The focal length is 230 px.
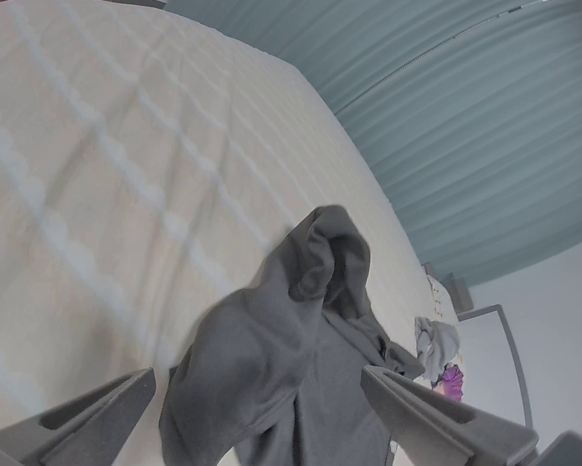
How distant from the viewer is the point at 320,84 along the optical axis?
132.4 cm

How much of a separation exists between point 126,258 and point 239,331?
93mm

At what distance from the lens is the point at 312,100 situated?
864mm

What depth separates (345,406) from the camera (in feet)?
0.717

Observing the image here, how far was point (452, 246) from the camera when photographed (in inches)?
61.18

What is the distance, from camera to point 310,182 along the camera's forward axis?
1.366ft

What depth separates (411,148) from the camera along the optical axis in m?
1.347

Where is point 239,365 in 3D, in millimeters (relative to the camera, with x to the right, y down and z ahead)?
(-33, 88, 131)

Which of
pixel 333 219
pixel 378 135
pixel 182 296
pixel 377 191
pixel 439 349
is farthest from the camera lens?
pixel 378 135

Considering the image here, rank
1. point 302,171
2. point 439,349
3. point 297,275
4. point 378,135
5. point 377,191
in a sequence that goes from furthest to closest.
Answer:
point 378,135, point 377,191, point 439,349, point 302,171, point 297,275

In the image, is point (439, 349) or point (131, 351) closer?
point (131, 351)

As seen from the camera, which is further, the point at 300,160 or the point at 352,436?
the point at 300,160

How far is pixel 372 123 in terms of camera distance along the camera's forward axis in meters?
1.353

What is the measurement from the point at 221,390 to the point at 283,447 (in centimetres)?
9.0

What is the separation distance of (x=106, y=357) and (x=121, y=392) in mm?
56

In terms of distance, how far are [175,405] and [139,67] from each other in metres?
0.342

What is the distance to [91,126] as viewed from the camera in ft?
0.435

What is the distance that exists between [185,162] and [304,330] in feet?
0.624

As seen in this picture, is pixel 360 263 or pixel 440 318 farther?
pixel 440 318

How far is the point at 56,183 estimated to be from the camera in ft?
0.325

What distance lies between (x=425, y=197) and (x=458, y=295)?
0.803m

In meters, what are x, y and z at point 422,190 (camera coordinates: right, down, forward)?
(0.895, -0.300, 1.446)

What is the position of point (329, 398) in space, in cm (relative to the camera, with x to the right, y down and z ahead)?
(4.7, 17.6, 20.5)
